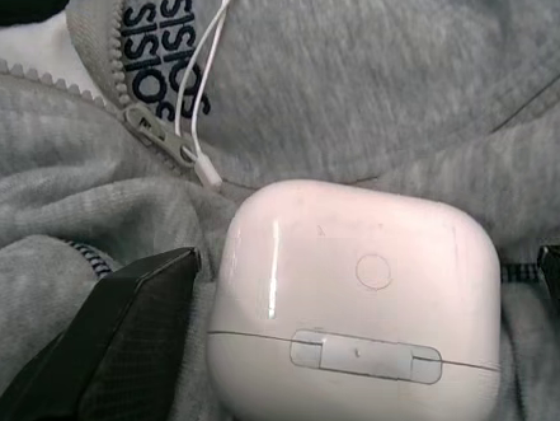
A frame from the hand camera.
(1) Depth check: is the white earbud case at (353, 314) in front of point (213, 112) from the camera's point of view?
Solution: yep
(2) How distant is the white earbud case at (353, 314) from point (1, 276)?
Solution: 5.6 centimeters
(3) Say whether point (354, 202) sits closer to the lens than point (123, 383) does.
Solution: nope
(4) what's the real distance point (316, 294) to point (213, 112)
Solution: 7.2 centimeters
(5) What's the z-distance of point (358, 263) from the camera?
Solution: 8.5 centimeters
(6) Judging from the image, how far is point (123, 383) from point (354, 202)?
Solution: 5.0 centimeters
(7) Camera-to-point (403, 215) range?
Solution: 9.1 centimeters
(8) Depth to point (316, 294), please.
Solution: 8.2 centimeters
